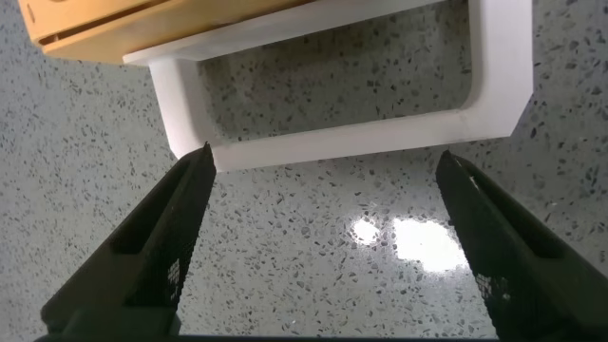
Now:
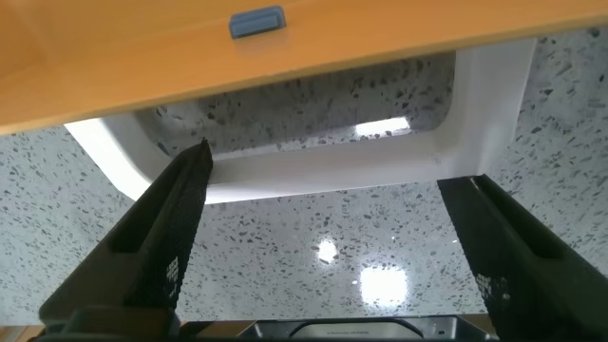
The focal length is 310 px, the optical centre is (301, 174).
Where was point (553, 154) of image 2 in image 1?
out of view
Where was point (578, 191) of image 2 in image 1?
out of view
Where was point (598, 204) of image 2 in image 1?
out of view
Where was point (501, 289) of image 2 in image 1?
on the gripper
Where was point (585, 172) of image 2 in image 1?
out of view
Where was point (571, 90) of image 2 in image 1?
out of view
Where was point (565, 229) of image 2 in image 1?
out of view
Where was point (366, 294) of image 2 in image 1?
out of view
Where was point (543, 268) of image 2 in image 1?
on the gripper
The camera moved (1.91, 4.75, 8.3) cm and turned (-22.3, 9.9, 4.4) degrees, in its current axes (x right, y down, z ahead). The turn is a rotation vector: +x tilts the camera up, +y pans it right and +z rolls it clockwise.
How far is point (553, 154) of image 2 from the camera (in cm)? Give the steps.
Same point in image 1: out of view, so can't triangulate
Estimated depth ≈ 13.5 cm
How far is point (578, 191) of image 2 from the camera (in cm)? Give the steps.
Same point in image 1: out of view, so can't triangulate
Estimated depth ≈ 14.5 cm
